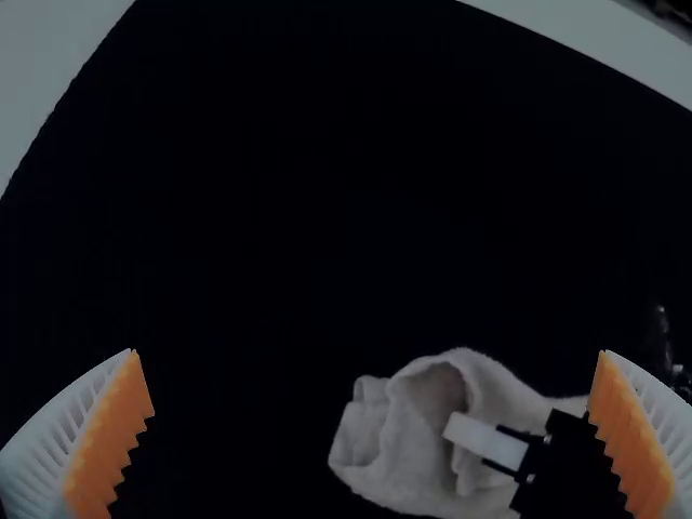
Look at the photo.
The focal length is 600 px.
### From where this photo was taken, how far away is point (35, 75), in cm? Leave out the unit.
44.8

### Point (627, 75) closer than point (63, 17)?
no

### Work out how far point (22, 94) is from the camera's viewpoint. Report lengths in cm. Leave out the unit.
43.4

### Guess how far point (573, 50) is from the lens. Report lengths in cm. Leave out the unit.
71.3

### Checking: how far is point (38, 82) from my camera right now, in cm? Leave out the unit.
44.5

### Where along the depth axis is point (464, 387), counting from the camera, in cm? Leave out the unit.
36.1

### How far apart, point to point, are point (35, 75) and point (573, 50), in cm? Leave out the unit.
65.7

